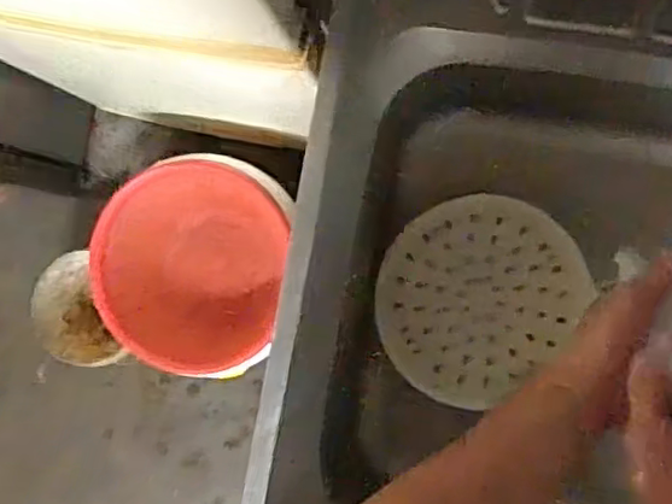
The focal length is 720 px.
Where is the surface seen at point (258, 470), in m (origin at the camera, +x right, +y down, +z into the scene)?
(-0.065, 0.184, 0.609)

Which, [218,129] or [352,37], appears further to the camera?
[218,129]

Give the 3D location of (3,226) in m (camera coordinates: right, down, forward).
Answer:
(-0.705, -0.055, 1.562)

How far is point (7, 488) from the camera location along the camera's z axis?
160.5cm

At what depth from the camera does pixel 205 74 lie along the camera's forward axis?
141.4 centimetres

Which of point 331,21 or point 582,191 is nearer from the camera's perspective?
point 331,21

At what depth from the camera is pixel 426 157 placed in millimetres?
755

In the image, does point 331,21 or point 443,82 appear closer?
point 331,21

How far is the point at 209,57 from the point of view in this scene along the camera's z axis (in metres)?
1.409

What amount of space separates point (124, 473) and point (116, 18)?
0.900 m

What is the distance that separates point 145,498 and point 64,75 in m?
0.860

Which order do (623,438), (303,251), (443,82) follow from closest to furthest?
(623,438) → (303,251) → (443,82)

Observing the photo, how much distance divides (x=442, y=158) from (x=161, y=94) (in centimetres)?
81.0

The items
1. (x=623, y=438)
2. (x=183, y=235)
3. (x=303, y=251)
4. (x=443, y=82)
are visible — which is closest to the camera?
(x=623, y=438)

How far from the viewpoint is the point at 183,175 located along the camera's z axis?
122.5cm

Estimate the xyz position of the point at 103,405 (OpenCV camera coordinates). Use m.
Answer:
(-0.483, 0.319, 1.521)

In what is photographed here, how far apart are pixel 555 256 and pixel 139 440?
1.060 meters

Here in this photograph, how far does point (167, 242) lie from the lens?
1223 millimetres

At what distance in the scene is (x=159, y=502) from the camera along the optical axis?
1524 mm

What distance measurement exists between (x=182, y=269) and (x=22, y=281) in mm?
568

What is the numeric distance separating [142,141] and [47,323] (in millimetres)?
423

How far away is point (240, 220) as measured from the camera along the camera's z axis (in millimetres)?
1334

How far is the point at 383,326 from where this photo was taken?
0.752 metres
